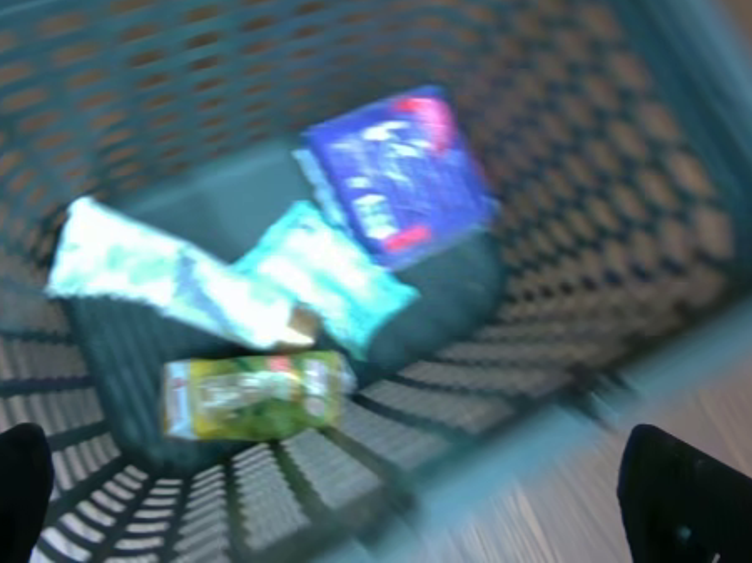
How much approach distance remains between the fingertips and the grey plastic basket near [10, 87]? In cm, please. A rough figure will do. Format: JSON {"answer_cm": 22}
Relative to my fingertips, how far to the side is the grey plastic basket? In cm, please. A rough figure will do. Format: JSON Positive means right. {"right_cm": -17}
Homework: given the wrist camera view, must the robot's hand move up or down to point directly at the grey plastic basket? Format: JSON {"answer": "up"}
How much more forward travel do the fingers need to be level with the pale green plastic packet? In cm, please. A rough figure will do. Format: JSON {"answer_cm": 35}
